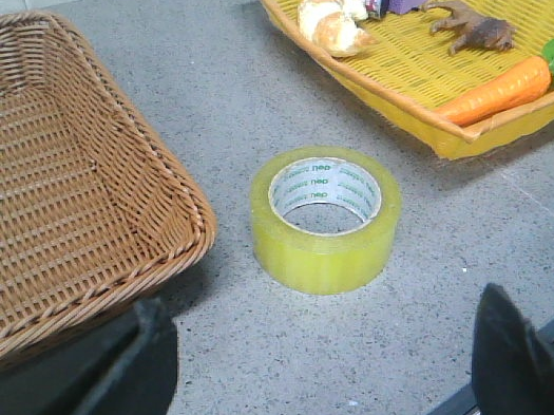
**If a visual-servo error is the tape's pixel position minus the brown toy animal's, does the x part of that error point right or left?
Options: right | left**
left

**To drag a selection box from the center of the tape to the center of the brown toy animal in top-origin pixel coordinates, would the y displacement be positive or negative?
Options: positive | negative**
negative

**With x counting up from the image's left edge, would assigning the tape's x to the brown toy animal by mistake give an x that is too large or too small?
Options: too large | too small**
too small

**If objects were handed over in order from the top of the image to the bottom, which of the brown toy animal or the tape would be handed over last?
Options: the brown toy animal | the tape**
the tape

